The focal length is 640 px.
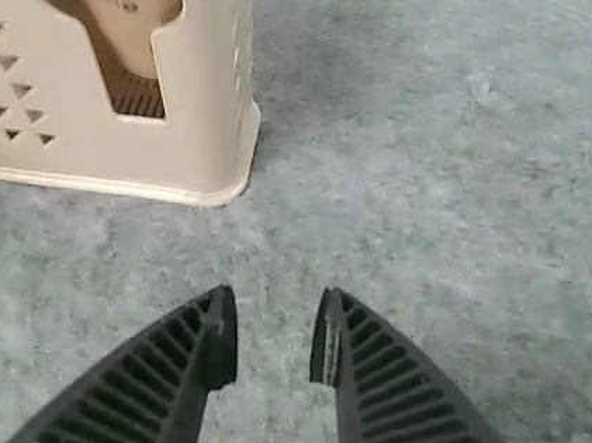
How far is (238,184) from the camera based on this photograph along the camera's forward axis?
11.71 inches

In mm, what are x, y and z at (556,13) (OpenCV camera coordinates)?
(147, -118, 366)

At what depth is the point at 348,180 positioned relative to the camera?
0.30 meters

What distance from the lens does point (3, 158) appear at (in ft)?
0.93

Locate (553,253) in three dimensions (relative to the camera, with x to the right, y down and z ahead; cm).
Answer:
(11.1, 1.4, 28.4)

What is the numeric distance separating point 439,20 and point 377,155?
10.6 cm

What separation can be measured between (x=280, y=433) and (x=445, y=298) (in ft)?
0.29

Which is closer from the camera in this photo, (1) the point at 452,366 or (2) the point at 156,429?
(2) the point at 156,429

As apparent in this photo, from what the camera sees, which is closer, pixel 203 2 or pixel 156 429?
pixel 156 429

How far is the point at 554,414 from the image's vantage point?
0.25 metres

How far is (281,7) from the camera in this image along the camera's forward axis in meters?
0.37

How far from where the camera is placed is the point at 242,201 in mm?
294

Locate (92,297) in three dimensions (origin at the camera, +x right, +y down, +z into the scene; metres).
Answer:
(-0.086, 0.032, 0.269)

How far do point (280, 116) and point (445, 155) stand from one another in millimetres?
83

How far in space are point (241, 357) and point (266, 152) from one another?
0.10 meters

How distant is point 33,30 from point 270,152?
130 millimetres

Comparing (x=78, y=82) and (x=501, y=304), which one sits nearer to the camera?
(x=78, y=82)

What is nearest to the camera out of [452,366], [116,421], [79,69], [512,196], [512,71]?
[116,421]

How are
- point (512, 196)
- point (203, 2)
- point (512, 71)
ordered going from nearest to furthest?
point (203, 2) < point (512, 196) < point (512, 71)

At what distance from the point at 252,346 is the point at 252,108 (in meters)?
0.12

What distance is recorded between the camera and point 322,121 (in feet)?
1.05

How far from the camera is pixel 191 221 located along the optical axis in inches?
11.37

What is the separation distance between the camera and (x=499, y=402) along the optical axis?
250 millimetres
